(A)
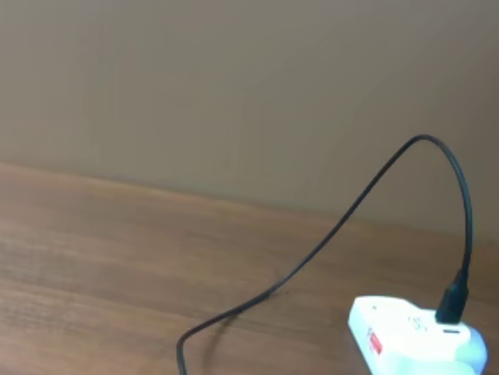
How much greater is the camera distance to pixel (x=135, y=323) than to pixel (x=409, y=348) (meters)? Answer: 0.053 metres.
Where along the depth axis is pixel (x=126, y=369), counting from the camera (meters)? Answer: 0.350 metres.
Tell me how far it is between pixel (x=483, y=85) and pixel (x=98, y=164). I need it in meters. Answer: 0.415 metres.
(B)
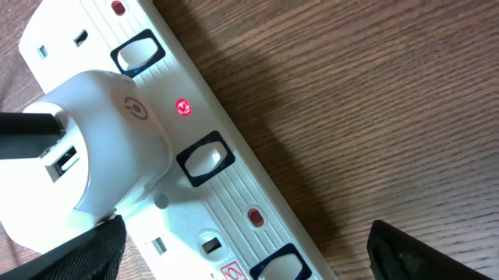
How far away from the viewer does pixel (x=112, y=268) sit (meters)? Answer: 0.086 metres.
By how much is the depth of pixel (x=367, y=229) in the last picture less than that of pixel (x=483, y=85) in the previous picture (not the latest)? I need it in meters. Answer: 0.463 metres.
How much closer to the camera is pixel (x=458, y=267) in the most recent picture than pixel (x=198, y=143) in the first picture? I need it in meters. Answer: 0.547 metres.
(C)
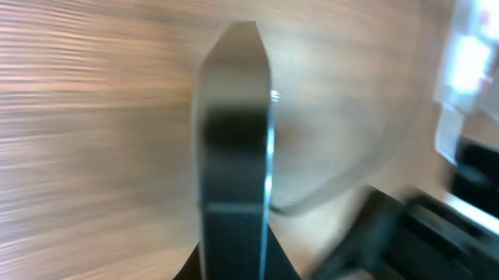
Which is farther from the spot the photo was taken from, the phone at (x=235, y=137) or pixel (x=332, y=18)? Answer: Pixel (x=332, y=18).
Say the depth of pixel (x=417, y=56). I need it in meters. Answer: 0.332 metres.
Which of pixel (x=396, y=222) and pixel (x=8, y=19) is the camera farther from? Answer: Pixel (x=396, y=222).
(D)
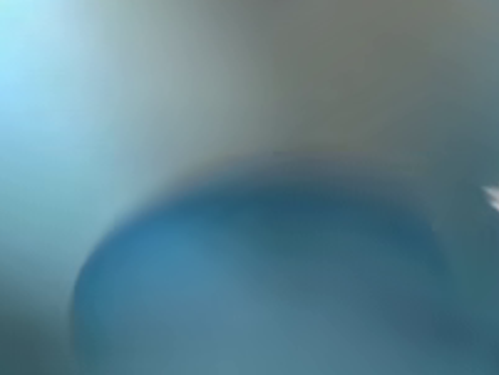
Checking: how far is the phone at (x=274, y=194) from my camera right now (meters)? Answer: 0.077 metres.
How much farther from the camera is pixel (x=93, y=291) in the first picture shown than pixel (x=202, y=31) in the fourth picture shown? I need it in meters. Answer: 0.351 metres.
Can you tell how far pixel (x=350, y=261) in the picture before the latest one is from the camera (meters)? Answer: 0.170 metres.
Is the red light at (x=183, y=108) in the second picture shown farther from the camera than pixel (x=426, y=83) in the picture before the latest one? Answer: No.
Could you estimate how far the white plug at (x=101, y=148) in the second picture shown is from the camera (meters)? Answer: 0.077 metres.
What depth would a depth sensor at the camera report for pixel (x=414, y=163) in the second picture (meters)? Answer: 0.100 metres.
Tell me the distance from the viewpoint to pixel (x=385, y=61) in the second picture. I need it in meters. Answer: 0.100 metres.
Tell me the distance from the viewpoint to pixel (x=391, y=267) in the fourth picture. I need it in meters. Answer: 0.084 metres.
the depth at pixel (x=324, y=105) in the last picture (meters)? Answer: 0.073 metres.
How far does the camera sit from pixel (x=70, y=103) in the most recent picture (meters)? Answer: 0.071 metres.
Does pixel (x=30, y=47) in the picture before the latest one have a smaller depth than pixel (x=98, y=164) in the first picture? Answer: Yes.
